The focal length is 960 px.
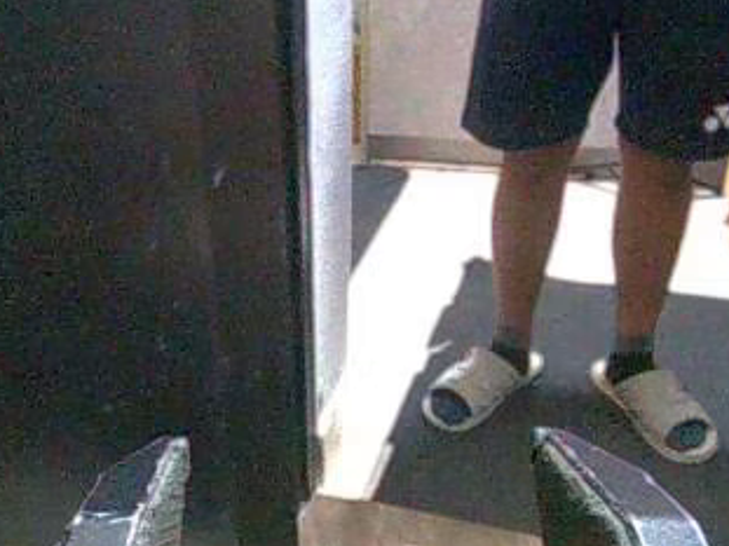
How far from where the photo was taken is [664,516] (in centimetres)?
8.8

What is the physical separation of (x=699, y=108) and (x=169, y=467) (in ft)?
4.234

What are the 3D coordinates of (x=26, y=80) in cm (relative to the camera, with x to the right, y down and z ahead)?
(-8.2, -4.7, 22.8)

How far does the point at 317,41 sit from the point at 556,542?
1091mm

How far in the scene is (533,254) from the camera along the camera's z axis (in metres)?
1.472

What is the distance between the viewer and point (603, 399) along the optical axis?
1.572 meters

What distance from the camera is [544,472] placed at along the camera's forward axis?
0.357ft

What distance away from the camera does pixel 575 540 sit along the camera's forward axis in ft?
0.320

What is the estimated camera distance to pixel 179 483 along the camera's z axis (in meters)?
0.105

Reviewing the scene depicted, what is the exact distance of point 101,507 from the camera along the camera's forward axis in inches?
3.48

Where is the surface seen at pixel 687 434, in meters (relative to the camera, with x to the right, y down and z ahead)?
(0.471, 0.242, 1.464)

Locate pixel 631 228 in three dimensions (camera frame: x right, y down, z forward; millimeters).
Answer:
(381, -60, 1455)

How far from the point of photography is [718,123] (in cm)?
130.6

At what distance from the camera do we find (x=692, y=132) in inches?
51.66
